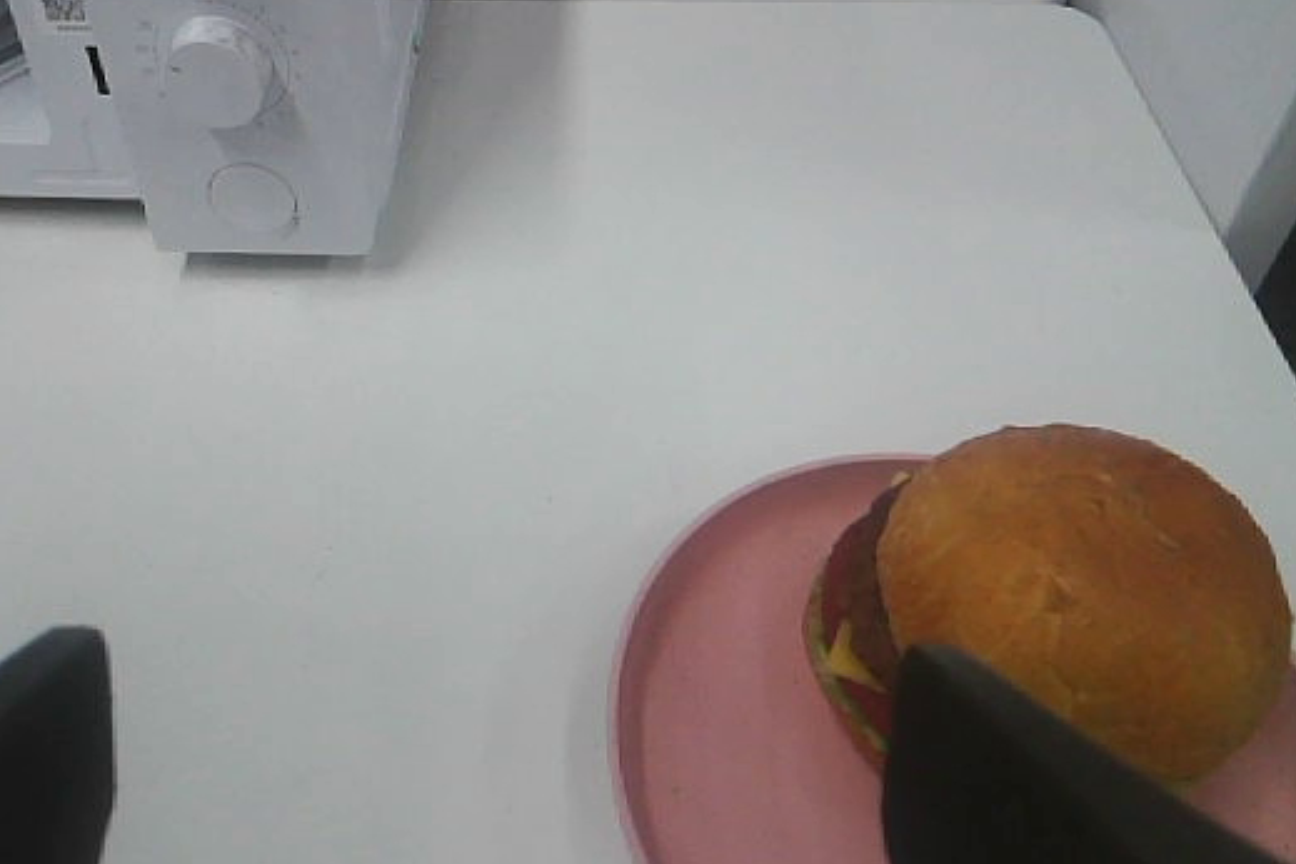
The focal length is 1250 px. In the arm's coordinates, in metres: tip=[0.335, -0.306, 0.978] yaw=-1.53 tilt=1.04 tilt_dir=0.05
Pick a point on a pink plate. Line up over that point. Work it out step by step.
Pink plate: at (712, 772)
Spot straight below the gripper: below the image
Gap right in the image ≈ 0.060 m
Gap up in the image ≈ 0.090 m
Image right, in the arm's axes = (cos(yaw), sin(yaw)) = (cos(-1.53), sin(-1.53)) = (0.041, -0.999)
Image up, in the arm's axes = (-sin(yaw), cos(yaw)) = (0.999, 0.041)
Move = gap right * image right + gap up * image up = 0.060 * (0.041, -0.999) + 0.090 * (0.999, 0.041) = (0.092, -0.056) m
Goal = tip + move = (0.335, -0.306) + (0.092, -0.056) = (0.427, -0.362) m
Length of the move = sqrt(0.092^2 + (-0.056)^2) = 0.108 m
Lined up before moving (within 0.02 m)? 0.108 >= 0.02, so no
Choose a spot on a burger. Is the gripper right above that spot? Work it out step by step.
Burger: at (1075, 598)
Spot straight below the gripper: below the image
Gap right in the image ≈ 0.133 m
Gap up in the image ≈ 0.097 m
Image right, in the arm's axes = (cos(yaw), sin(yaw)) = (cos(-1.53), sin(-1.53)) = (0.041, -0.999)
Image up, in the arm's axes = (-sin(yaw), cos(yaw)) = (0.999, 0.041)
Move = gap right * image right + gap up * image up = 0.133 * (0.041, -0.999) + 0.097 * (0.999, 0.041) = (0.102, -0.129) m
Goal = tip + move = (0.335, -0.306) + (0.102, -0.129) = (0.437, -0.435) m
Length of the move = sqrt(0.102^2 + (-0.129)^2) = 0.164 m
Lined up (within 0.02 m)? 0.164 >= 0.02, so no
